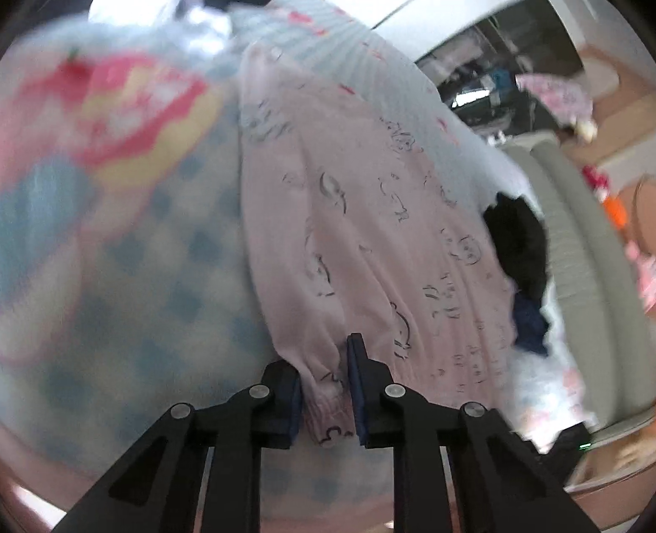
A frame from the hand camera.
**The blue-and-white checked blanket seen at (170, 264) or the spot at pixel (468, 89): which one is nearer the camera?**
Closer: the blue-and-white checked blanket seen at (170, 264)

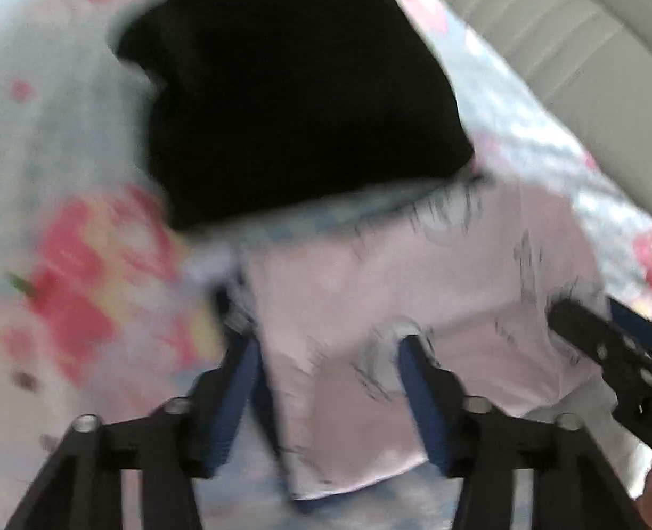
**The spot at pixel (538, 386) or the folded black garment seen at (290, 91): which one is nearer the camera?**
Closer: the spot at pixel (538, 386)

